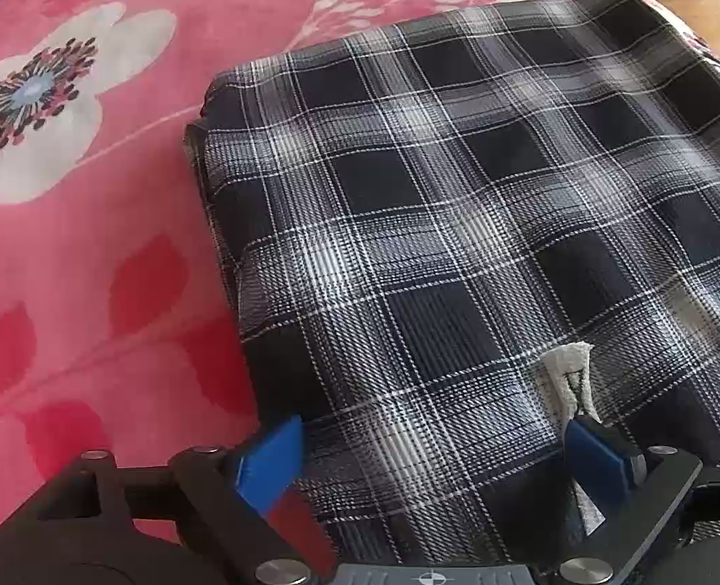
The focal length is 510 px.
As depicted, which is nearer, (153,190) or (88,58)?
(153,190)

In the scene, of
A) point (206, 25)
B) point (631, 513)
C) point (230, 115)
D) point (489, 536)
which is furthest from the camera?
point (206, 25)

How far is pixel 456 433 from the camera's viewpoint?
0.490 feet

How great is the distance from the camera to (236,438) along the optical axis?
18.0cm

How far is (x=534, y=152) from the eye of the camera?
206 mm

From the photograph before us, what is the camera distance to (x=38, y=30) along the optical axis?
405 millimetres

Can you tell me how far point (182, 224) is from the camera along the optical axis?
0.23 metres

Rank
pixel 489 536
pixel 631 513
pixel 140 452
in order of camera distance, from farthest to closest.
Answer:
pixel 140 452 → pixel 489 536 → pixel 631 513

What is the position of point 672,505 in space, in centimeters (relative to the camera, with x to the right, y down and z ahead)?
(5.2, 3.6, 7.0)

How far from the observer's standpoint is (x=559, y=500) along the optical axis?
5.43 inches

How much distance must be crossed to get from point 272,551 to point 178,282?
171 mm

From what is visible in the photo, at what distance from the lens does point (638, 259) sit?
0.574 feet

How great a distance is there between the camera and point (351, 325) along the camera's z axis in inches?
6.55

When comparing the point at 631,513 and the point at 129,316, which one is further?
the point at 129,316

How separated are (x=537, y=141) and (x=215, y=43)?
22.5 centimetres

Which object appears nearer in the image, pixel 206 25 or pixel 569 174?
pixel 569 174

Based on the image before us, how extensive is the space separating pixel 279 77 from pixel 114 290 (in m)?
0.13

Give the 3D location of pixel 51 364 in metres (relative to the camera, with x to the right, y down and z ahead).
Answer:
(-0.145, 0.032, 0.207)

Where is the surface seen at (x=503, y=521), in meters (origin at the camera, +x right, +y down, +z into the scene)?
(0.041, 0.068, 0.137)

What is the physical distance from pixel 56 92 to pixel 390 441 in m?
0.36

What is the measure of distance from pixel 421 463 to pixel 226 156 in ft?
0.48

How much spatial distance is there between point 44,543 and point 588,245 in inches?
7.36

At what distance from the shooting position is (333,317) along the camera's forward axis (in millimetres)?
168
